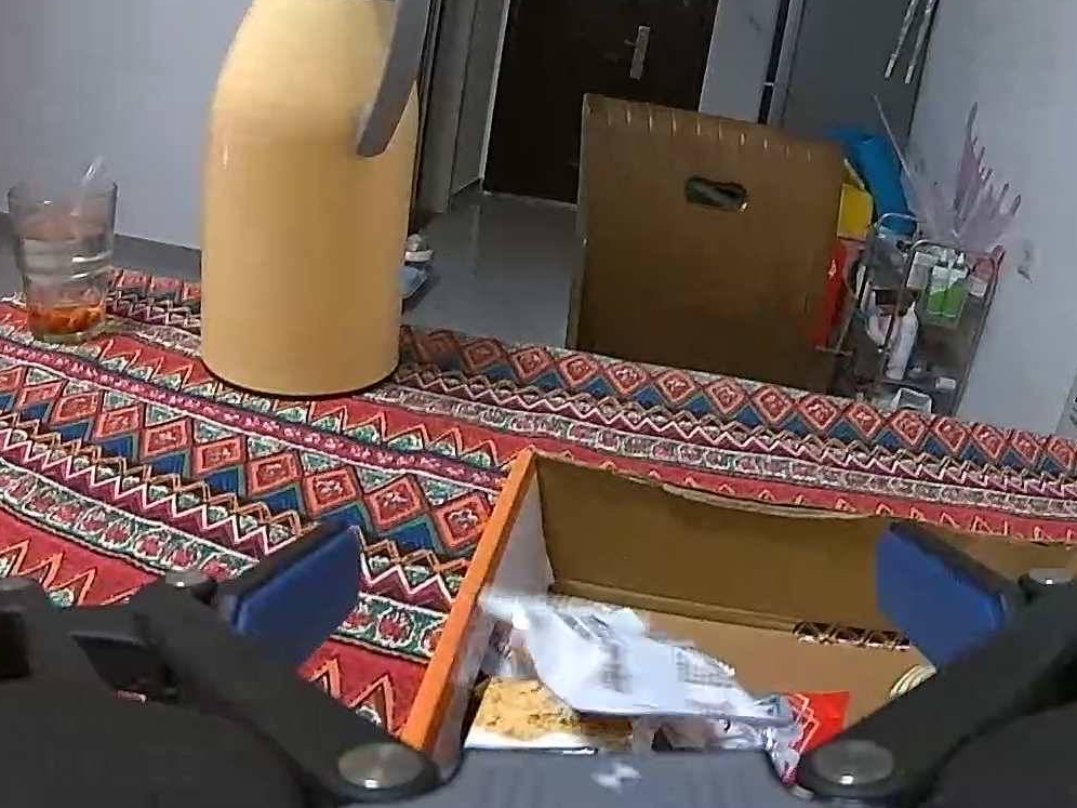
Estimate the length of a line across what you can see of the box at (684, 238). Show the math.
Physical span ≈ 36.5 cm
Edge pixels: (579, 221), (828, 262)
Apparent span = √((828 - 579)² + (262 - 221)²) = 252 px
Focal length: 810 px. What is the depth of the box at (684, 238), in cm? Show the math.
Distance from the camera = focal length · physical span / apparent span = 810 · 36.5 / 252 = 117.3 cm
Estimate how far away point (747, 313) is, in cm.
114.3
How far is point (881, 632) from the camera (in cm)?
35.2
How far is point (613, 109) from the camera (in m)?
1.07
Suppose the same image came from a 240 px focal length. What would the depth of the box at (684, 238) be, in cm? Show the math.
Distance from the camera = focal length · physical span / apparent span = 240 · 36.5 / 252 = 34.8 cm
